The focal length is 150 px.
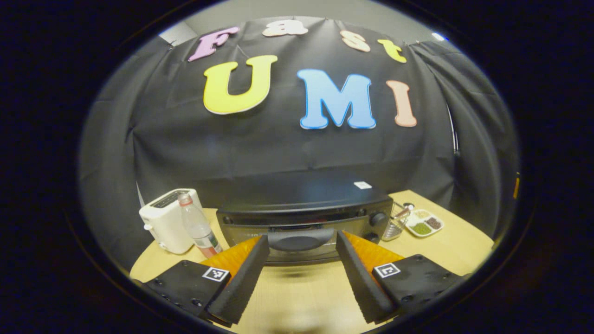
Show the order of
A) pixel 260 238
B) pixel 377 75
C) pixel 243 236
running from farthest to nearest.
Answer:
pixel 377 75 → pixel 243 236 → pixel 260 238

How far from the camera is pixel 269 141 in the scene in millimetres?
599

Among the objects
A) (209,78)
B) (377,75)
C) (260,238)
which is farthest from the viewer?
(377,75)

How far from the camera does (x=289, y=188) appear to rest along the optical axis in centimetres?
33.3

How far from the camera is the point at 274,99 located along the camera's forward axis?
21.93 inches

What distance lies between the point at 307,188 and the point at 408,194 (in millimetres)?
657

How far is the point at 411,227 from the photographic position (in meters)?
0.35

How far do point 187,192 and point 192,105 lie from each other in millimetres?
461

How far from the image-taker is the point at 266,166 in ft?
2.04

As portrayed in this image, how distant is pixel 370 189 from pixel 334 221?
12.1 cm

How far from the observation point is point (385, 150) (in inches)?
26.27

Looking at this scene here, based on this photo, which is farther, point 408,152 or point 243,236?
point 408,152

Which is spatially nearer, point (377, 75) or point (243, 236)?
point (243, 236)

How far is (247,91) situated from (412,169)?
40.03 inches

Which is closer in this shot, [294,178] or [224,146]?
[294,178]

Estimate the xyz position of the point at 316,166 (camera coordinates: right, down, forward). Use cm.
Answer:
(8.7, -2.0, 64.8)

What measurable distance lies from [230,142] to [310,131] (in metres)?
0.34

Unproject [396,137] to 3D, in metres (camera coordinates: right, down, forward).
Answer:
(0.543, -0.203, 0.660)

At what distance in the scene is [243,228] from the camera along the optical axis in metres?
0.23

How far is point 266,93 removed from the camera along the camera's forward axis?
0.54m

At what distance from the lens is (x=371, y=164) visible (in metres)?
0.68

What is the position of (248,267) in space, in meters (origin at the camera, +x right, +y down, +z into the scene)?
(-0.034, 0.077, 0.079)

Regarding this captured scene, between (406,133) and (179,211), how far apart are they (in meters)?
1.10
